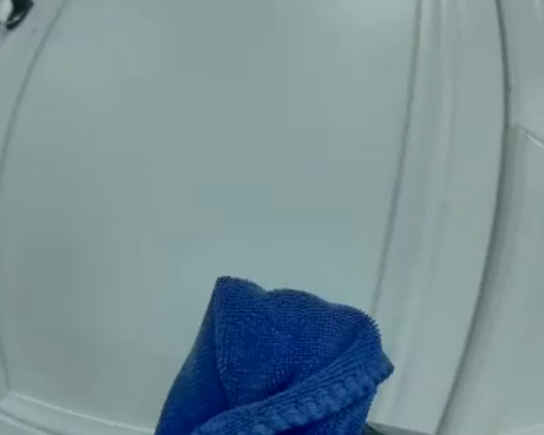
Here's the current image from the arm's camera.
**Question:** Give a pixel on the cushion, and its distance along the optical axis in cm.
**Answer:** can't see any cushion

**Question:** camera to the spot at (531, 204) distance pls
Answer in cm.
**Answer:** 8.4

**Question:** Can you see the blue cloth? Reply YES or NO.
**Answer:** YES

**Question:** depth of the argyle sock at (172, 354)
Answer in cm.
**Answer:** no argyle sock visible

